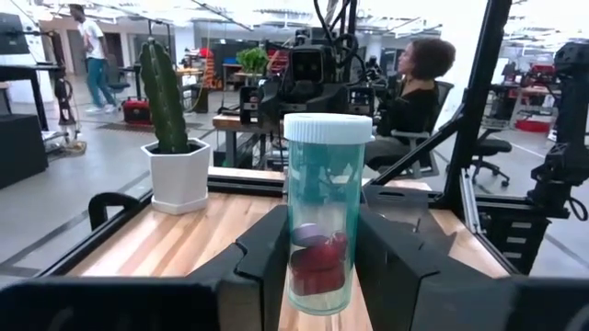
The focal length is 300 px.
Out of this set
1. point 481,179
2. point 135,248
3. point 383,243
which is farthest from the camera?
point 481,179

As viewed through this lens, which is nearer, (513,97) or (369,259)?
(369,259)

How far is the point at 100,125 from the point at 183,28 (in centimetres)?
215.2

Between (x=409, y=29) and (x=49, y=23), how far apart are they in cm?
506.3

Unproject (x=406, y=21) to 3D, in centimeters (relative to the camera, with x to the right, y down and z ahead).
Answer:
(156.5, -208.8, 421.7)

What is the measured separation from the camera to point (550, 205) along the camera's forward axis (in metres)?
0.748

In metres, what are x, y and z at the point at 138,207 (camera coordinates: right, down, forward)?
(-0.348, 0.087, 0.653)

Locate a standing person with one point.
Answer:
(93, 41)

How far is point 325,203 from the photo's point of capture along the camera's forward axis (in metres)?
0.092

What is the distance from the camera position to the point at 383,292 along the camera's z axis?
2.95 inches

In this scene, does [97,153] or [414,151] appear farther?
[97,153]

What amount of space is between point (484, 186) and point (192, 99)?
4.488m

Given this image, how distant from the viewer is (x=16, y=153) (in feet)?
8.859

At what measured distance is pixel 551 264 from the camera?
214.0 centimetres

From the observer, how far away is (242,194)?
2.574 feet

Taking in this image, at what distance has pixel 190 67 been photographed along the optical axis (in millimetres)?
4739

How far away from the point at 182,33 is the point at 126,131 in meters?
1.782

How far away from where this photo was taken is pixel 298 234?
96 mm
